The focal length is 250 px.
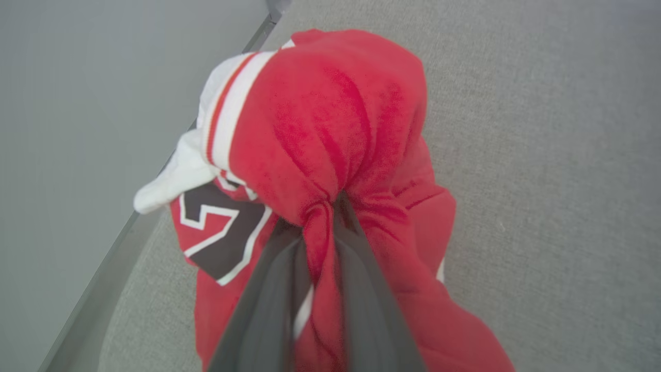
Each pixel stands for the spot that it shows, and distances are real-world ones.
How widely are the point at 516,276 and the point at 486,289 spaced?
0.019 meters

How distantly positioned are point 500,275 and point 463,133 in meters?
0.091

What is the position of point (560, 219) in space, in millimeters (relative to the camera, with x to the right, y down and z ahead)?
(140, 25, 146)

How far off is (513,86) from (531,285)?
134mm

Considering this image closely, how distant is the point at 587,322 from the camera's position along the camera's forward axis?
12.9 cm

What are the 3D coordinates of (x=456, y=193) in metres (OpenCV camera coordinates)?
(0.081, 0.010, 0.159)

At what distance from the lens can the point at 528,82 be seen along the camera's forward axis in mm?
177

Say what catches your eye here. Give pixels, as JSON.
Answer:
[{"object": "garment", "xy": [330, 119]}, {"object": "metal strip", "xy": [129, 232]}]

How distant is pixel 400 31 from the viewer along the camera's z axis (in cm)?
20.8

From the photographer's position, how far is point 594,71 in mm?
175

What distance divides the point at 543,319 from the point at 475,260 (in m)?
0.046

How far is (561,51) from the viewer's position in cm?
18.4

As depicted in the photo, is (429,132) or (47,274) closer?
(429,132)

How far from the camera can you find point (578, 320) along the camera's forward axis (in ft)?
0.427

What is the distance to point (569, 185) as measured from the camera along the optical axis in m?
0.151

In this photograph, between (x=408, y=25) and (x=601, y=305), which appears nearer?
(x=601, y=305)

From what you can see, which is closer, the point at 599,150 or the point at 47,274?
the point at 599,150

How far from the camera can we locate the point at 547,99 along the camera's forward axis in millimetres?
171
